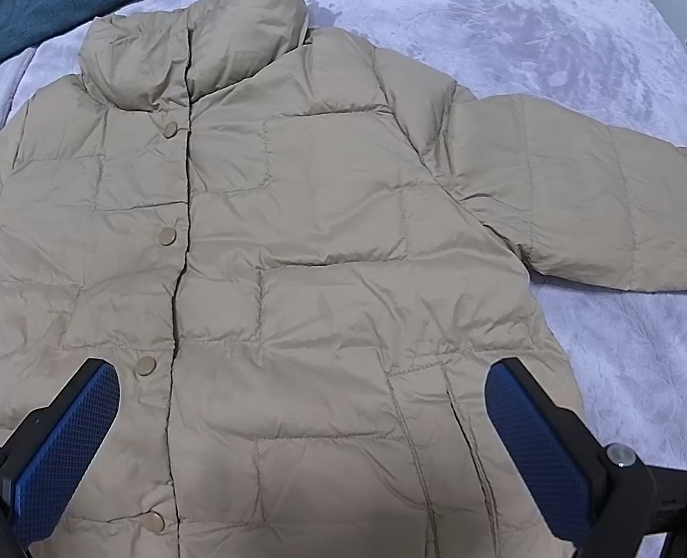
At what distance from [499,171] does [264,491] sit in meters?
0.278

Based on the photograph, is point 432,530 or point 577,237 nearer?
point 432,530

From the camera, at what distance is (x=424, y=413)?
25.7cm

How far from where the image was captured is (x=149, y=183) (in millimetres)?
324

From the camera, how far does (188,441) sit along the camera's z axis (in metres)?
0.239

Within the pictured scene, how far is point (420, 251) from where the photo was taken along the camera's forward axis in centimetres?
29.8

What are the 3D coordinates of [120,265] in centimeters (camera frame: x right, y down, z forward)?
(-16.9, -0.8, 30.1)

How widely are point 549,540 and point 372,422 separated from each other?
0.499 feet

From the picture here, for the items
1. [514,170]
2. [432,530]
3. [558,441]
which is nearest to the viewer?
[558,441]

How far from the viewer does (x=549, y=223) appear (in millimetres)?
304

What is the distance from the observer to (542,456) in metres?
0.082

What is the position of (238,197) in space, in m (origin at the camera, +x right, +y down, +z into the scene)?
(-0.079, -0.061, 0.321)

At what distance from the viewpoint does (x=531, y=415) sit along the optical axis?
0.089 m

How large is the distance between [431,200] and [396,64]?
5.37 inches

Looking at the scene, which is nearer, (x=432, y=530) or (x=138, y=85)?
(x=432, y=530)

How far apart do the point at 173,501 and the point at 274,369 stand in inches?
4.30

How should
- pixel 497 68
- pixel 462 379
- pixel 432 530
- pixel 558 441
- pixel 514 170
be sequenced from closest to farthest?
pixel 558 441, pixel 432 530, pixel 462 379, pixel 514 170, pixel 497 68

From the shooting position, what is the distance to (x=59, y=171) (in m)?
0.326

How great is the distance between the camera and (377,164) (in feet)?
1.040

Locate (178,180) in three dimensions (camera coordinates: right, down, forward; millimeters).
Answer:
(-131, -77, 323)

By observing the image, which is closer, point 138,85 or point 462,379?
point 462,379

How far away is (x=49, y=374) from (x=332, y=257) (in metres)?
0.218

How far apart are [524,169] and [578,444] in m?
0.288
